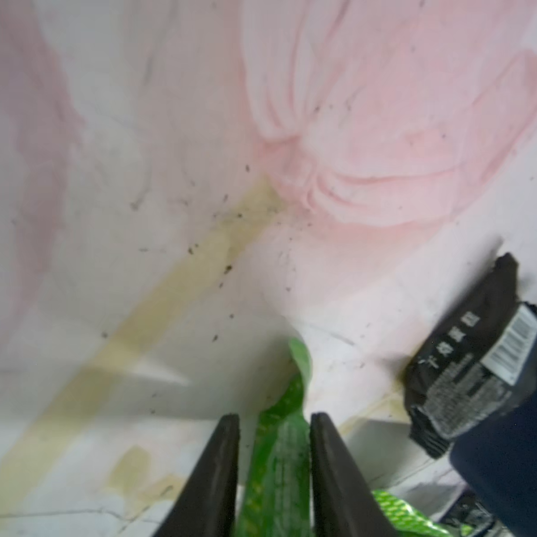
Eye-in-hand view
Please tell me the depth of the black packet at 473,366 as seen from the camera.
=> 12.1 cm
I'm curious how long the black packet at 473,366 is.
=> 7.0 cm
